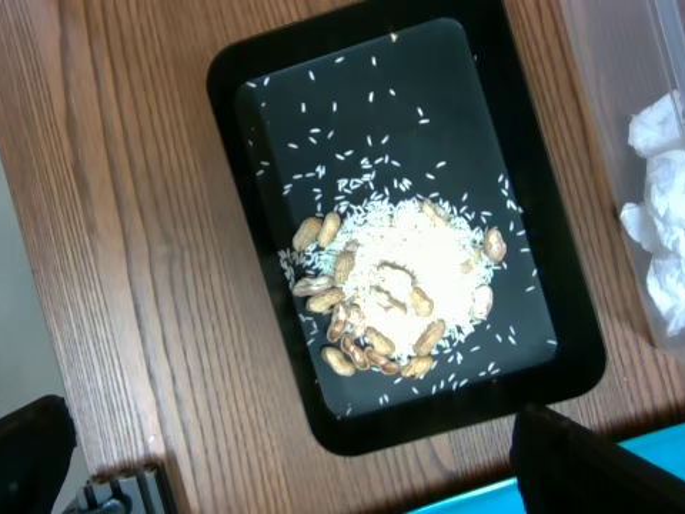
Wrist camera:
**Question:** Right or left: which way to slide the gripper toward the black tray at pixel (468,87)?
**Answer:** right

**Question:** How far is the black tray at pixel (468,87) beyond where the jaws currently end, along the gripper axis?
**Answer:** 266 mm

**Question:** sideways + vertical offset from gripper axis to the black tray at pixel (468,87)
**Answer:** 120 mm to the right and 38 mm up

